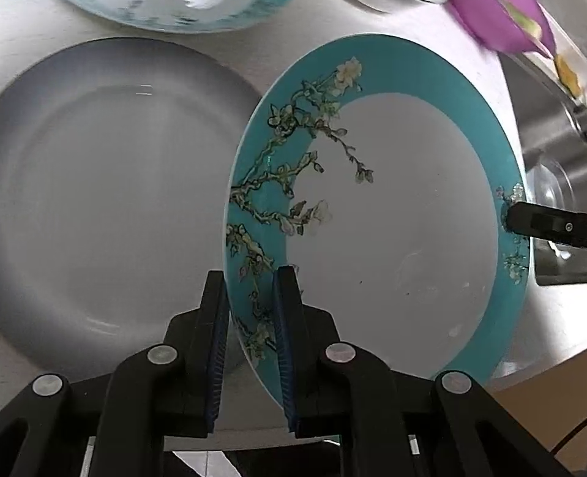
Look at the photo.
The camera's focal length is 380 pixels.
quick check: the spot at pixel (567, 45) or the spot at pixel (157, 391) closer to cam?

The spot at pixel (157, 391)

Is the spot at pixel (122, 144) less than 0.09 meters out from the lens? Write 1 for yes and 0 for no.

0

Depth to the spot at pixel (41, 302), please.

Approx. 0.181 meters

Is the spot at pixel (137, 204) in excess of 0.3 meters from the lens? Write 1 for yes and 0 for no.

0

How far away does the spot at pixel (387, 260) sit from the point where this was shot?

Approx. 0.179 meters

